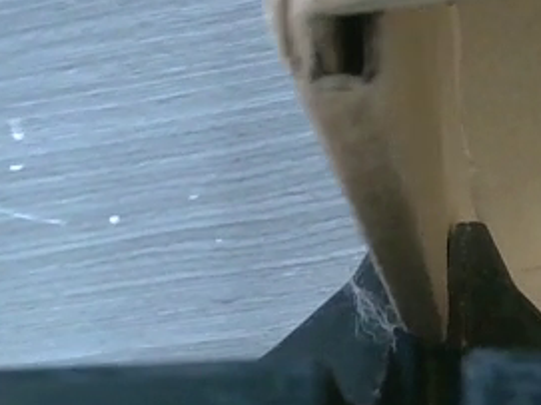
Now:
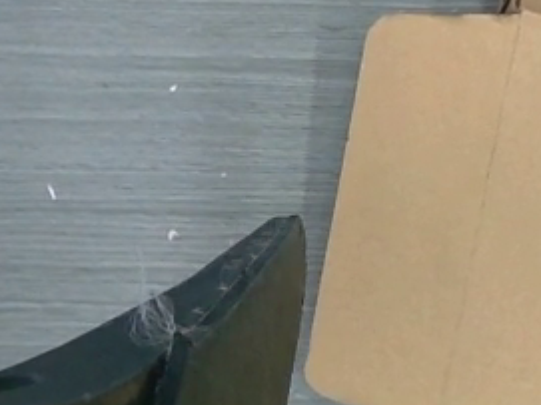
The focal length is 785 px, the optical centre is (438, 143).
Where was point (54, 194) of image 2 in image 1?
out of view
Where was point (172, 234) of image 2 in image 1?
out of view
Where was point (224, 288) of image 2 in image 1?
on the gripper
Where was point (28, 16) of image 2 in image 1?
out of view
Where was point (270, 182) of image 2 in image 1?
out of view
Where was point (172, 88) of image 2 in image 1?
hidden
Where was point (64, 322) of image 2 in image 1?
out of view
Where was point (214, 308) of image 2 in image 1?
on the gripper
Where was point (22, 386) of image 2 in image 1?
on the gripper
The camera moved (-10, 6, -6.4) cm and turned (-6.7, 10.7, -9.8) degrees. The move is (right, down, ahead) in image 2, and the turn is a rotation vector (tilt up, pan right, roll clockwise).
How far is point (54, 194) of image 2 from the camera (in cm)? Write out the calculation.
In image 1: out of view, so can't triangulate
Estimated depth ≈ 34.2 cm
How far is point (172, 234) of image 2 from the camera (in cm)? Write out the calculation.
In image 1: out of view, so can't triangulate
Estimated depth ≈ 34.3 cm
